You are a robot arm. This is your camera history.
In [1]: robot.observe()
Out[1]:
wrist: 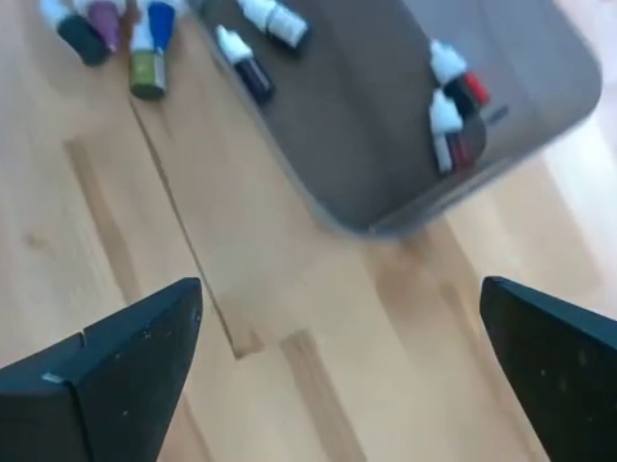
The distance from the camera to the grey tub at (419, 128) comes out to 10 inches.
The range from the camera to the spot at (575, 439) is 3 inches.
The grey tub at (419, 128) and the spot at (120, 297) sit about 8 inches from each other.
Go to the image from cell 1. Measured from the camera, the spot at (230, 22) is 10 inches away.
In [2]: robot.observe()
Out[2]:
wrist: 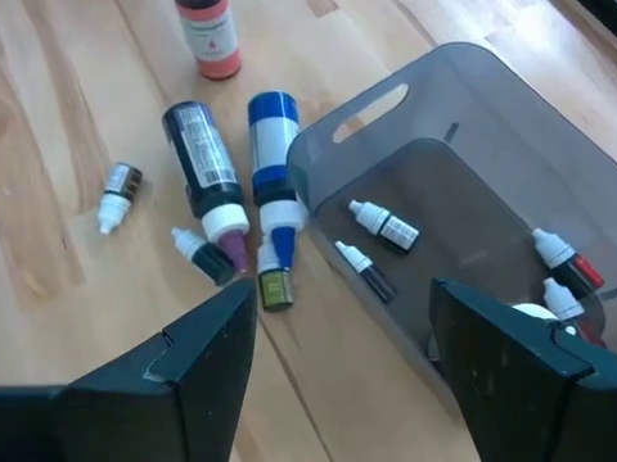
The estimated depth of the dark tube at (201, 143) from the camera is 11 inches.
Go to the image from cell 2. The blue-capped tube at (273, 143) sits 11 inches from the camera.
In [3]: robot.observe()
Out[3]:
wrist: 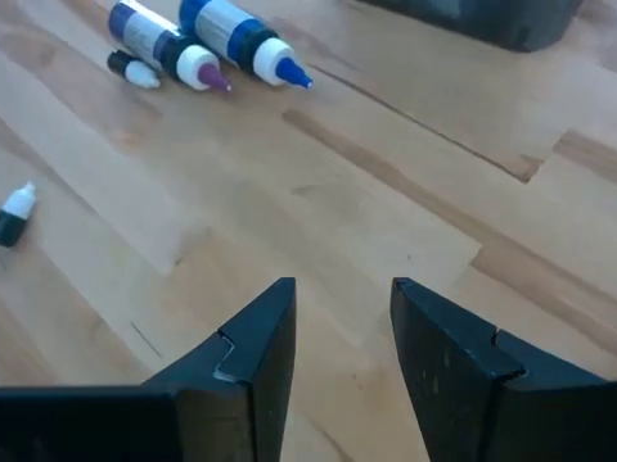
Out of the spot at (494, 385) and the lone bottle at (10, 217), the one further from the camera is the lone bottle at (10, 217).
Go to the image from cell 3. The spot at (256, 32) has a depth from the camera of 11 inches.
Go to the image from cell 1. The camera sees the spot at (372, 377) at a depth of 9 inches.
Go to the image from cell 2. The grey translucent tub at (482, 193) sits 11 inches from the camera.
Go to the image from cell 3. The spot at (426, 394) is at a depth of 3 inches.
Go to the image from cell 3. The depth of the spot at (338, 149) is 11 inches.
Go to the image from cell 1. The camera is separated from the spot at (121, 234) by 9 inches.
